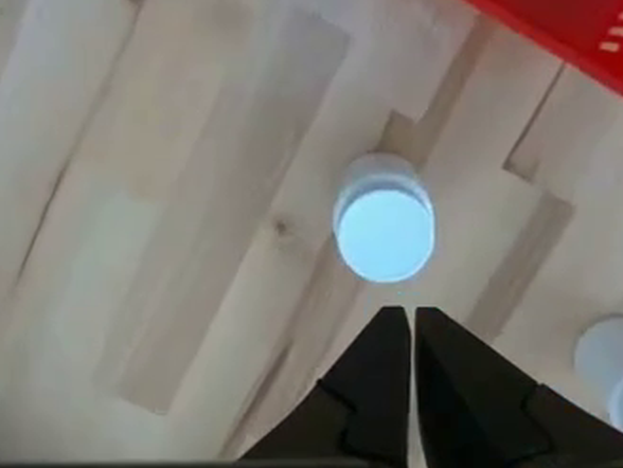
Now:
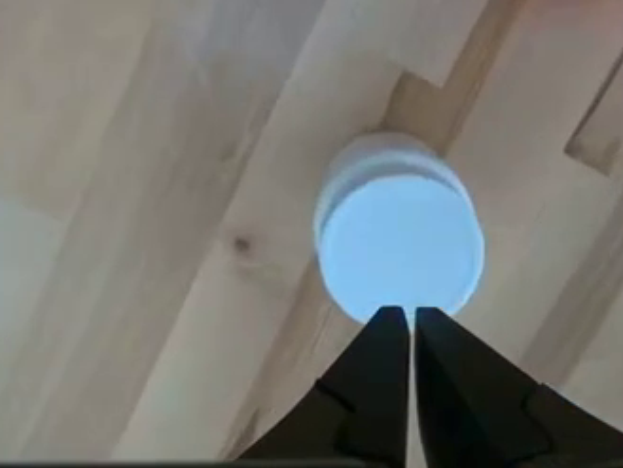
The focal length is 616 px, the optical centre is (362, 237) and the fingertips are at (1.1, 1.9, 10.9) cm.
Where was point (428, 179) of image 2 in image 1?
[404, 193]
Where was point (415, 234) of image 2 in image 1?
[398, 223]
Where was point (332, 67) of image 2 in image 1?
[345, 107]
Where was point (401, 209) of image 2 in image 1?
[387, 214]
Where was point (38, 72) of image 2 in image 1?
[148, 107]
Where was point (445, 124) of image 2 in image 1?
[421, 147]
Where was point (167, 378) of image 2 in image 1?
[226, 319]
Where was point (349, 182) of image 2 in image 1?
[354, 191]
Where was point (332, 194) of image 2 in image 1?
[347, 197]
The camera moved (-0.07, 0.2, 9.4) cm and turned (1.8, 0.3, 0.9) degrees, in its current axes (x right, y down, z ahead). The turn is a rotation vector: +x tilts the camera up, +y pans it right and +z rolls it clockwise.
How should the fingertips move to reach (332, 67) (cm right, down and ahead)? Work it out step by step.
In image 1: (345, 107)
Lens distortion: small
Without the rotation = (345, 107) rotated by (-1.8, -0.3, -0.9) degrees = (340, 127)
Shift in y = 127 − 67 = 60 px
Pixels from centre = 127 − 237 = -110 px
Depth = (focal length × move down − pixels from centre × move ahead) / shift = (616 × 0.2 − (-110) × 9.4) / 60 = (123.2 − (-1034)) / 60 = 1157.2 / 60 = 19.3 cm
Right of the camera = (x − centre x) × depth / focal length = (332 − 362) × 19.3 / 616 = -0.9 cm
Down from the camera = (y − centre y) × depth / focal length = (67 − 237) × 19.3 / 616 = -5.3 cm
From the fingertips = (right, down, depth) − fingertips = (-0.9, -5.3, 19.3) − (1.1, 1.9, 10.9) = (-2.0, -7.2, 8.4) cm
Between the fingers? no
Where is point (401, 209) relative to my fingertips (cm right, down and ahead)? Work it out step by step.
In image 1: (387, 214)
Lens distortion: small, but there's too little parallax to triangulate reliably
Depth by eye ≈ 14.7 cm
Right of the camera = (x − centre x) × depth / focal length = (401 − 362) × 14.7 / 616 = 0.9 cm
Down from the camera = (y − centre y) × depth / focal length = (209 − 237) × 14.7 / 616 = -0.7 cm
From the fingertips = (right, down, depth) − fingertips = (0.9, -0.7, 14.7) − (1.1, 1.9, 10.9) = (-0.2, -2.6, 3.8) cm
Between the fingers? no
